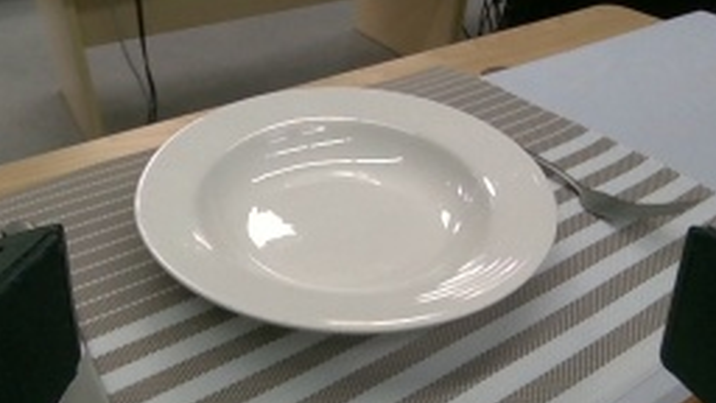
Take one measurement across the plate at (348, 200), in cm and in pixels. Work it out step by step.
Real size ≈ 20.7 cm
Opposite edges: (135, 211), (557, 211)
Size in the image = 557 - 135 = 422 px
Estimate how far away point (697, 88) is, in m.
0.485
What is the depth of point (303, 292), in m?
0.263
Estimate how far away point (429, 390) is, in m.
0.257
